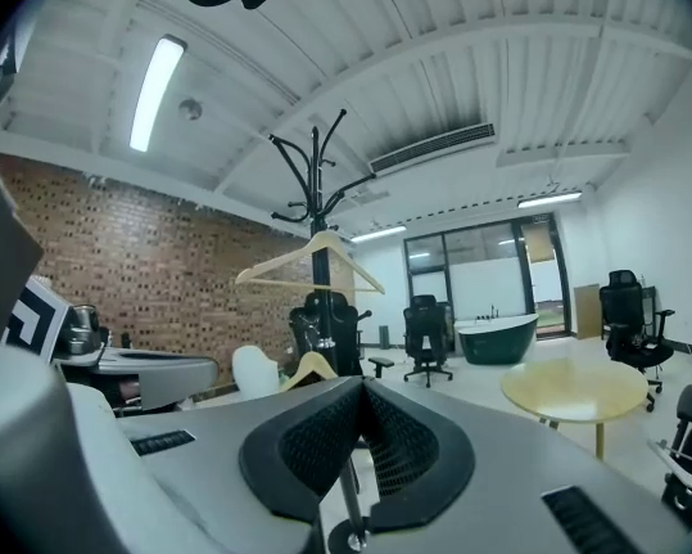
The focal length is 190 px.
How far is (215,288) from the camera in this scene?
2.60 meters

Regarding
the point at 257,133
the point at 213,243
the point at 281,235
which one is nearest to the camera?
the point at 257,133

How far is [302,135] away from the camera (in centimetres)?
222.4

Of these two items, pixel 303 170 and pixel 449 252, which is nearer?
pixel 303 170

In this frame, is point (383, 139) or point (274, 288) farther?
point (274, 288)

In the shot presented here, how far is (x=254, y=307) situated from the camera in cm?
310.2

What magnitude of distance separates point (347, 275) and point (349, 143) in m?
3.70

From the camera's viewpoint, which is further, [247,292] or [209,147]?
[247,292]

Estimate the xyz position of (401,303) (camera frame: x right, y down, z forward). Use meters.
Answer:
(1.543, 0.760, 5.259)

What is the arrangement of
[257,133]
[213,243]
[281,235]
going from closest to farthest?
[257,133] < [213,243] < [281,235]

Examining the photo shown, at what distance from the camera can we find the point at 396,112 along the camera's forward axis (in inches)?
74.40

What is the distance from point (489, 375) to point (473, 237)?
3570 mm

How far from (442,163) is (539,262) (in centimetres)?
395.3

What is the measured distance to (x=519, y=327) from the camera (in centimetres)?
253.4

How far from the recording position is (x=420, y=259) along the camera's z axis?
5279mm

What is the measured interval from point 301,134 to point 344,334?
8.205 feet

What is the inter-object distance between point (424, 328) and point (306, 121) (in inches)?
125.84

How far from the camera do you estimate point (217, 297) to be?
2606 millimetres

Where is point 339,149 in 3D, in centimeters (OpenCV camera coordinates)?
(-11.4, -184.8, 253.3)

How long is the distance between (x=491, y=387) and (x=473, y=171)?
316.1cm

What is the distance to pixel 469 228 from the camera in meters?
4.57

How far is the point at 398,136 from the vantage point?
2.27m

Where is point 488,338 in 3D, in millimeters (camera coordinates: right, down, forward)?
(2516, 1102, 2842)
